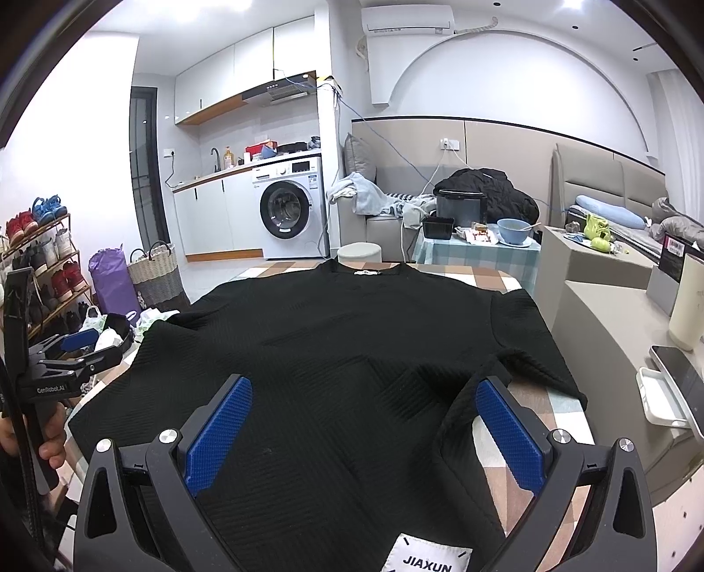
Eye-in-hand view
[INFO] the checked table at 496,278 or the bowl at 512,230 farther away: The bowl
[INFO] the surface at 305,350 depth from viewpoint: 0.350 m
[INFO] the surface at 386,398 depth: 0.271 m
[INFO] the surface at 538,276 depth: 1.022 m
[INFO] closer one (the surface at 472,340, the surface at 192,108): The surface at 472,340
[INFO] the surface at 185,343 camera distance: 0.341 m
